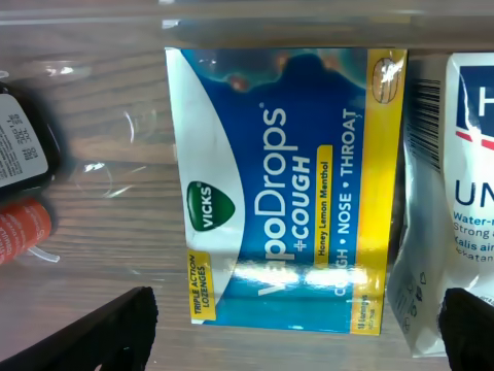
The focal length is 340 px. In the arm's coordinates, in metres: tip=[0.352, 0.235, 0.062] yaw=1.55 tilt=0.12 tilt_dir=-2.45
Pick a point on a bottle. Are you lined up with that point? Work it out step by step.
Bottle: pixel (13, 159)
Spot straight below the gripper: (300, 249)
Gap right in the picture ≈ -0.124 m
Gap up in the picture ≈ 0.028 m
Picture right, in the arm's axes = (cos(yaw), sin(yaw)) = (cos(1.55), sin(1.55)) = (0.021, 1.000)
Picture up, in the arm's axes = (-sin(yaw), cos(yaw)) = (-1.000, 0.021)
Move = gap right × picture right + gap up × picture up = -0.124 × (0.021, 1.000) + 0.028 × (-1.000, 0.021) = (-0.031, -0.123) m
New position = tip + move = (0.352, 0.235) + (-0.031, -0.123) = (0.321, 0.112) m
Length of the move = √((-0.031)² + (-0.123)²) = 0.127 m
Lined up (within 0.02 m)? 0.127 ≥ 0.02, so no
